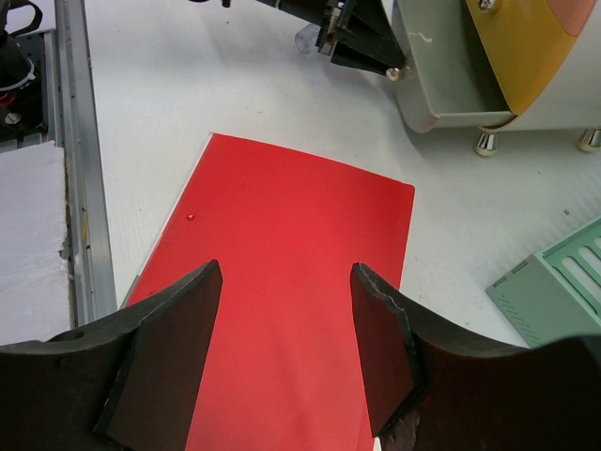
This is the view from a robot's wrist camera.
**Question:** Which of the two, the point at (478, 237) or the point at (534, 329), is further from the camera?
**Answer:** That's the point at (478, 237).

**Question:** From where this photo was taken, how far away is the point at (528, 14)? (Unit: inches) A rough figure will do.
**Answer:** Close to 12 in.

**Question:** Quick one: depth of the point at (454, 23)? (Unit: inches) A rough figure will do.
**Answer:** Depth: 18 in.

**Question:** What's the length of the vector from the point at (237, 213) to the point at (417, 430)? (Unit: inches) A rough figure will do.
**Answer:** 13 in

